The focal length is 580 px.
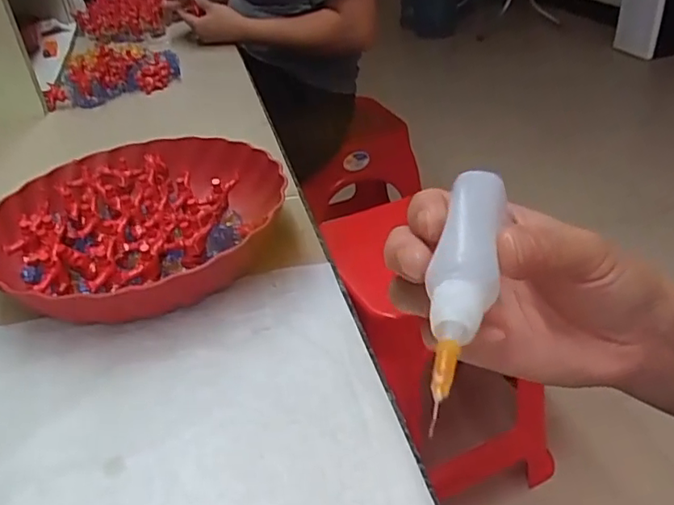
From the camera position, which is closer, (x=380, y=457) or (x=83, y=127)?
(x=380, y=457)

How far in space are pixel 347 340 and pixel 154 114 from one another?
1.855 ft

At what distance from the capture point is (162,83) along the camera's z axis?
2.789 ft

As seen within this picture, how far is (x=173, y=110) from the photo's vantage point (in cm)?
79.7

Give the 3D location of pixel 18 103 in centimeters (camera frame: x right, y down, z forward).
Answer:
(-41.7, -19.5, 75.1)

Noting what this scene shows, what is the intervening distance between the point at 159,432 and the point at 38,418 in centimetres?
7.8

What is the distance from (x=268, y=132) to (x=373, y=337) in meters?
0.300

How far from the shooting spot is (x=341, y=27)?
1.006 metres

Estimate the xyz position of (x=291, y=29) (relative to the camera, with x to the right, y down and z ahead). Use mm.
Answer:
(-76, -374, 968)

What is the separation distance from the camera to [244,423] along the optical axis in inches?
12.99

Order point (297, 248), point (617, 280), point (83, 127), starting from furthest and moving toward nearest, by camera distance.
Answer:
point (83, 127) → point (297, 248) → point (617, 280)

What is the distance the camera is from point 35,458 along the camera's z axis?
1.051 feet

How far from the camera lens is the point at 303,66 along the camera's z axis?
1.070 metres

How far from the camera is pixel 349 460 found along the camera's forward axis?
304 mm

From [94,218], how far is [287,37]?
63.4 centimetres

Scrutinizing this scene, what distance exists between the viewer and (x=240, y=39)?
99.6cm

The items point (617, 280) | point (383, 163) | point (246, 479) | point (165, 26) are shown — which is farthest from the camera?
point (383, 163)

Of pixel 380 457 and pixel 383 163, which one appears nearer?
pixel 380 457

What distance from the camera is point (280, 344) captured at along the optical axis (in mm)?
383

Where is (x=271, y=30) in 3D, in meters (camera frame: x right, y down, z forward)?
(-0.110, -0.372, 0.965)

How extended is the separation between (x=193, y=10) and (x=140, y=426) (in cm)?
84.5

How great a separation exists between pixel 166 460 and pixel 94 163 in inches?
12.54

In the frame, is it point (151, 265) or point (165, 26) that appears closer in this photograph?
point (151, 265)
